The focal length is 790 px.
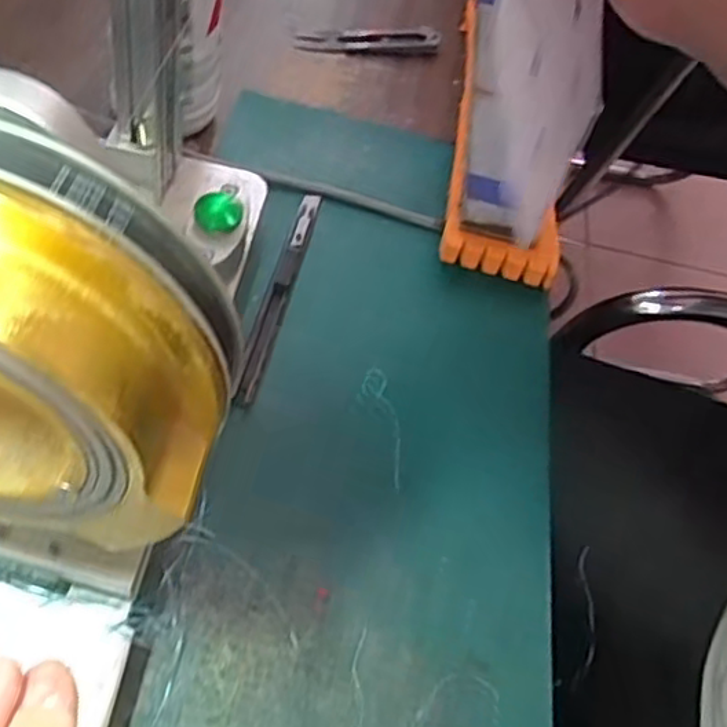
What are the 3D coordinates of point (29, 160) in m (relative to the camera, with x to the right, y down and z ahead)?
(-0.070, -0.043, 0.154)

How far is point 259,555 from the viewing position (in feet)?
1.08

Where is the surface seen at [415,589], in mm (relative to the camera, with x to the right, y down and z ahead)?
(17, 88, 332)

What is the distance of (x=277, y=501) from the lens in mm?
341

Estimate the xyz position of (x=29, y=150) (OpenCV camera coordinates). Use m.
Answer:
(-0.070, -0.044, 0.154)

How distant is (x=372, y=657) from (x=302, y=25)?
436 mm

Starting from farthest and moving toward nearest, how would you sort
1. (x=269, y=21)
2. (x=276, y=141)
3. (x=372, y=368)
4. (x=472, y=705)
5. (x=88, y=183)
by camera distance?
(x=269, y=21)
(x=276, y=141)
(x=372, y=368)
(x=472, y=705)
(x=88, y=183)

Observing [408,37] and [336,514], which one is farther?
[408,37]

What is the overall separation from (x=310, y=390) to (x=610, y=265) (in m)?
1.18

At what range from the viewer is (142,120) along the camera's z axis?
35.7cm

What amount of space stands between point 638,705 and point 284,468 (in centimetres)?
23.1

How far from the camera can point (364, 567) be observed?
0.33 m

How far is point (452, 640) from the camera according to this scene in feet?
1.07

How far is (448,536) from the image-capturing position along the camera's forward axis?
34.5 centimetres

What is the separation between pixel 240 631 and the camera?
1.024 ft

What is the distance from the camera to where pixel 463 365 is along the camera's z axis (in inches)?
15.83

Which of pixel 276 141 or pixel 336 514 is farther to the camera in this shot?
pixel 276 141

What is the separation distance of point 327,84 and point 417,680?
37.3 centimetres

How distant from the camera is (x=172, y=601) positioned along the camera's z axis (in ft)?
1.02

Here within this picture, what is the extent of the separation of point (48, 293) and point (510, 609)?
9.50 inches

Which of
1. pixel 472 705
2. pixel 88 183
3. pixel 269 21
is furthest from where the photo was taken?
pixel 269 21

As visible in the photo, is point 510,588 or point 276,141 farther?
point 276,141

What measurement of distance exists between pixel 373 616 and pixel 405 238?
0.21 m
